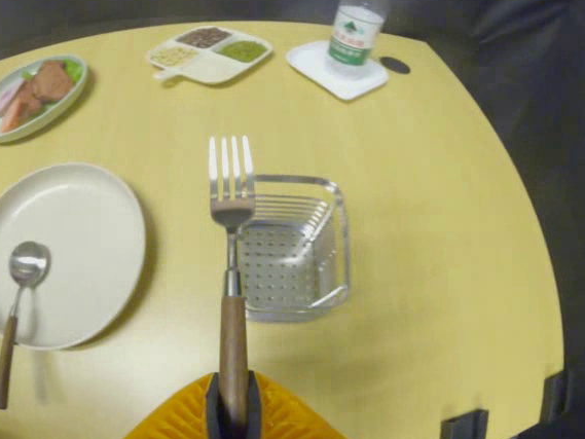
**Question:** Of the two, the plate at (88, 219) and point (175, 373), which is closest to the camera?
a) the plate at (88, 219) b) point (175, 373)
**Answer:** b

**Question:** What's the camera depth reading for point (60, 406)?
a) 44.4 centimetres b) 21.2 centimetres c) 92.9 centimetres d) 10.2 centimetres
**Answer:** b

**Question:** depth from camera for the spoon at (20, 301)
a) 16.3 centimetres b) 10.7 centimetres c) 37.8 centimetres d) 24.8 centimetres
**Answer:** d

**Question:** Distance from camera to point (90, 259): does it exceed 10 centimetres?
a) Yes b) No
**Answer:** a

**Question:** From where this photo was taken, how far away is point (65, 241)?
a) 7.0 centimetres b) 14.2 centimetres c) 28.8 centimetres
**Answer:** c

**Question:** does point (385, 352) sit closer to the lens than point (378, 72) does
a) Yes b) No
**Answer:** a

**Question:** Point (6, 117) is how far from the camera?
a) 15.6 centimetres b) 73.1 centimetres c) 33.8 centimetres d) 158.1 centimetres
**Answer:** c

